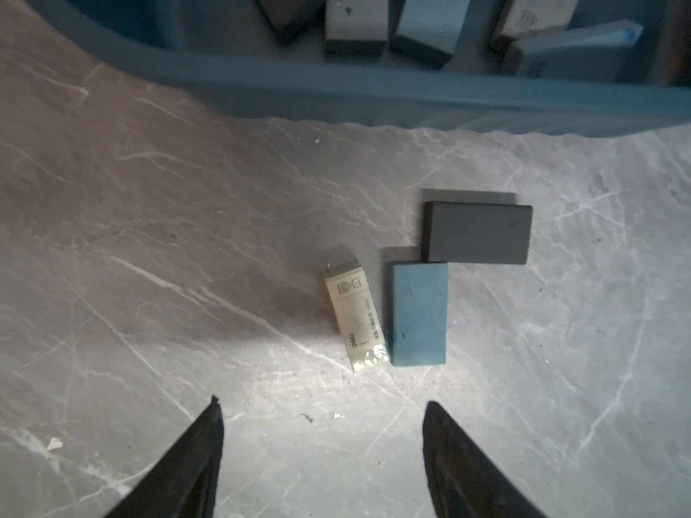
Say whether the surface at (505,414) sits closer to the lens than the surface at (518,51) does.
No.
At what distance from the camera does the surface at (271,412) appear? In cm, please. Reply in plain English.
That's 14.0 cm.
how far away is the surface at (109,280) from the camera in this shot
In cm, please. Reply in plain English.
The surface at (109,280) sits about 12.4 cm away.
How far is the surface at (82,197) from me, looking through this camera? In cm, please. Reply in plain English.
Its depth is about 11.8 cm.
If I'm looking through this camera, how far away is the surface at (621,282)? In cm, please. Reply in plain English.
Estimated at 15.1 cm.
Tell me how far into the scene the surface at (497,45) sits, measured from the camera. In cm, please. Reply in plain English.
Maybe 12.3 cm.
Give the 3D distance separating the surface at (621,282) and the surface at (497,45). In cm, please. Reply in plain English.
Best guess: 12.1 cm.
